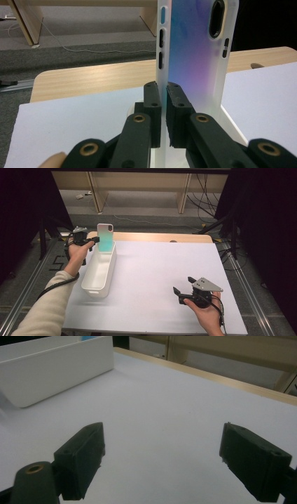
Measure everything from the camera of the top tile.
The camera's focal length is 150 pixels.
> From the camera, how far is the case at (196, 60)?
a) 7.4 cm b) 75.0 cm c) 16.0 cm d) 34.7 cm
c
> Which sits in front relative to the camera, the spot at (39, 47) or the spot at (196, 126)?
a) the spot at (39, 47) b) the spot at (196, 126)
b
> Next: depth of the spot at (80, 8) minus depth of the spot at (183, 12).
a) 383.5 cm b) 185.5 cm
b
